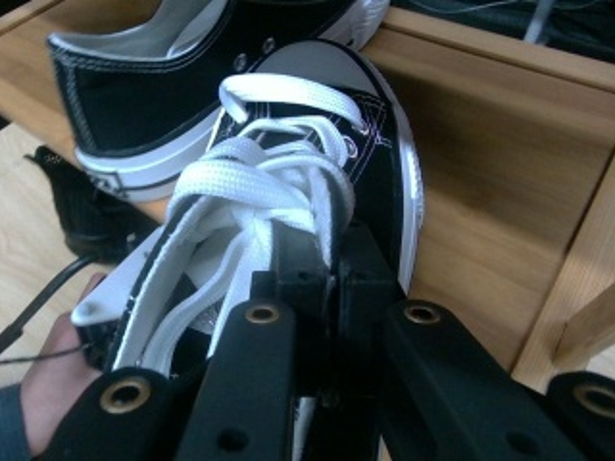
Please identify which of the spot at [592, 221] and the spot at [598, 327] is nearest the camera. the spot at [598, 327]
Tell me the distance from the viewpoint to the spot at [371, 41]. around 29.1 cm
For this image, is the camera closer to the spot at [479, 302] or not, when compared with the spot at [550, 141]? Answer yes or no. yes
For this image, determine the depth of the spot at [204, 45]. around 18.7 cm
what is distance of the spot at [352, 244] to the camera around 9.6 cm
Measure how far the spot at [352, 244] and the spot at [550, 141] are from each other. around 18.5 cm
